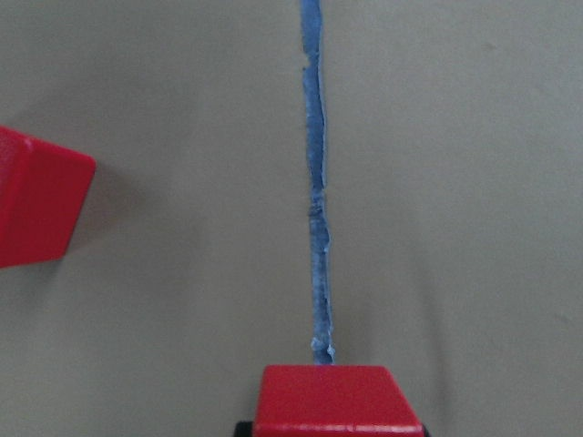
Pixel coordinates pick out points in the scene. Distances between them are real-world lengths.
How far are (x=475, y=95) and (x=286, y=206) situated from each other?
0.099m

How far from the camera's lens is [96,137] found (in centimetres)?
19.3

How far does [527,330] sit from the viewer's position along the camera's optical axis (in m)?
0.190

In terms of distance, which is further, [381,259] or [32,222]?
[381,259]

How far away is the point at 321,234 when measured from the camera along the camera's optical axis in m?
0.191

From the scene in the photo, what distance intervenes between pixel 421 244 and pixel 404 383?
6.4 centimetres

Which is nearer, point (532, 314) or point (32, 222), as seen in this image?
point (32, 222)

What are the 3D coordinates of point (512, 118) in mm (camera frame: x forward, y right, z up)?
(190, 99, 45)

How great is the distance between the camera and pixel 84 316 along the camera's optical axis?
0.633ft

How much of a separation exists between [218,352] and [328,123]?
116 millimetres

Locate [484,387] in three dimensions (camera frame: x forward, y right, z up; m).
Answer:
(0.190, 0.087, -0.077)

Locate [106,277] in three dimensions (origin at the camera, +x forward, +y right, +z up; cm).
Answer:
(19.3, -8.5, -2.8)

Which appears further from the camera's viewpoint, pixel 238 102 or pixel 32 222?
pixel 238 102

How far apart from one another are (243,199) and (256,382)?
83 millimetres

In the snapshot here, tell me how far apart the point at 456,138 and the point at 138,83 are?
147mm

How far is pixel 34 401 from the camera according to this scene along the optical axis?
0.634 ft

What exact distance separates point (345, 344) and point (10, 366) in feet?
0.508

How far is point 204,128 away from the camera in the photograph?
0.631 ft

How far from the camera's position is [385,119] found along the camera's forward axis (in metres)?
0.191

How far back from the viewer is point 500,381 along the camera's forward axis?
0.624ft

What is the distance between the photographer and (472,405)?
0.190 meters
